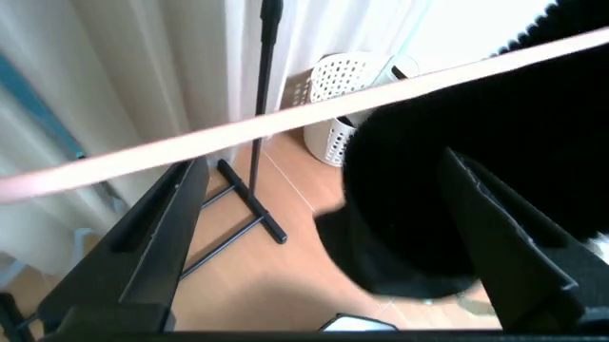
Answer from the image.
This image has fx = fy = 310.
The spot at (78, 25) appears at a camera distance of 22.9 inches.
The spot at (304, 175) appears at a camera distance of 52.1 inches.
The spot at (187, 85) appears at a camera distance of 34.2 inches.
